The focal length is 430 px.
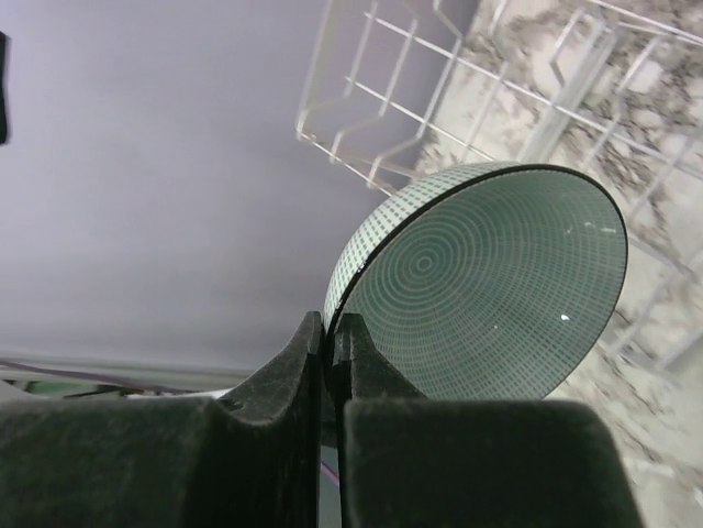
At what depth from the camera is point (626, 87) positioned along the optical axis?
1.010ft

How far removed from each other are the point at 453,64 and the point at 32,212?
605mm

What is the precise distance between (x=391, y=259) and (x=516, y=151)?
0.31m

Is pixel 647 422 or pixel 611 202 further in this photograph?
pixel 647 422

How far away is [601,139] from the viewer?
32.0 cm

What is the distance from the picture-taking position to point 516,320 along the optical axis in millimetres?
183

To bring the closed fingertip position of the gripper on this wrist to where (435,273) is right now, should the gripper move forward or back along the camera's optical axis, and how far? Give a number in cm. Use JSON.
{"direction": "forward", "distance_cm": 2.8}

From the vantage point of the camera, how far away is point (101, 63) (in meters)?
0.51

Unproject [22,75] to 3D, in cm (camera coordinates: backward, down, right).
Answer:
(-50.1, -22.3, -38.8)

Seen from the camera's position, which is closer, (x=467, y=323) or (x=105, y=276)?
(x=467, y=323)

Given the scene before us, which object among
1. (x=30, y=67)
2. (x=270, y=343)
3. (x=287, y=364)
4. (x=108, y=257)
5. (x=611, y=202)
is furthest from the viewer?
(x=270, y=343)

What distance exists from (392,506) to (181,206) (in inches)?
25.88

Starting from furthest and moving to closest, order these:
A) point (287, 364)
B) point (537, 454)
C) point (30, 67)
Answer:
point (30, 67), point (287, 364), point (537, 454)

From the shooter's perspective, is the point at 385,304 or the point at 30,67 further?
the point at 30,67

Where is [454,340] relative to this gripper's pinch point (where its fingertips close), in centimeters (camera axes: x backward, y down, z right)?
(-3.6, 1.4, 5.0)

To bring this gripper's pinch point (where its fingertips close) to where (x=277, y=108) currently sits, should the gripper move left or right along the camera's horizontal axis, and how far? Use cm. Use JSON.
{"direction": "left", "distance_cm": 9.6}

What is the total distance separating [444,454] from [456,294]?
156mm

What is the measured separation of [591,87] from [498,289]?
0.822 ft

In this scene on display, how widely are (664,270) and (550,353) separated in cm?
14.5

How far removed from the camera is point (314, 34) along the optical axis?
1.768ft

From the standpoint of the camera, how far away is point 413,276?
0.570 feet

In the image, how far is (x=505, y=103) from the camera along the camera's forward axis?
17.34 inches

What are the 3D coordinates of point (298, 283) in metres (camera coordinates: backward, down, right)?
(-0.742, 0.029, -0.095)

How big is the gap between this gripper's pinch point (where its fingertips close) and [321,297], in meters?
0.62

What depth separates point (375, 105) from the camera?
23.66 inches

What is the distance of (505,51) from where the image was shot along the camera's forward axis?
0.45 metres

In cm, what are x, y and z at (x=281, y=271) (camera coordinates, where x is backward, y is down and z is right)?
(-72.3, 0.9, -12.0)
